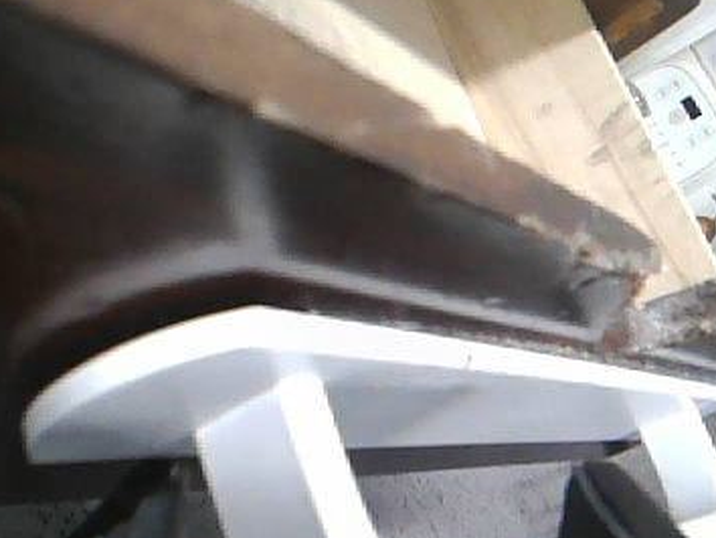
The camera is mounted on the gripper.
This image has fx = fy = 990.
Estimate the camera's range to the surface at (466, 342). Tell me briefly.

Close to 4.6 inches.

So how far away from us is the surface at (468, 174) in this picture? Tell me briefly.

Depth: 3.4 inches.

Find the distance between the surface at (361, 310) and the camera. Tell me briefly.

Looks like 4.0 inches.

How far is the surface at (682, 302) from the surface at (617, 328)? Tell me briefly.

~1.4 inches

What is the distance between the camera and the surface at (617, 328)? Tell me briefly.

Somewhere near 5.7 inches.

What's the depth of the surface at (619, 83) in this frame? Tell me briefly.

Roughly 13.9 inches.

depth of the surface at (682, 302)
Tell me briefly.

That's 6.9 inches.

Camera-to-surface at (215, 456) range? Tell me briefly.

Its depth is about 4.1 inches.

